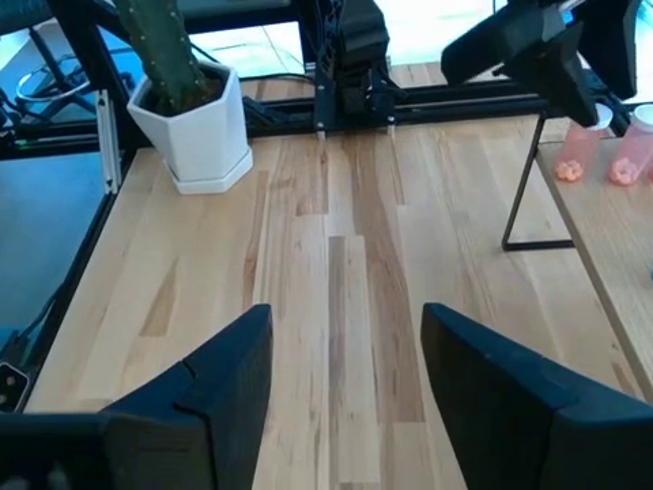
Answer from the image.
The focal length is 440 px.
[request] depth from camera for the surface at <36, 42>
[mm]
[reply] 2487
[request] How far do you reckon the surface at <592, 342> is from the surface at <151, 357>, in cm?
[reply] 45.0
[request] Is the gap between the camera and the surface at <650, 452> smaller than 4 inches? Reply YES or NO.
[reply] YES
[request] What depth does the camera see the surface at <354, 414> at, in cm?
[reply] 41.2
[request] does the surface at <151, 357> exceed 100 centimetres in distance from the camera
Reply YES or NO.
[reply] NO
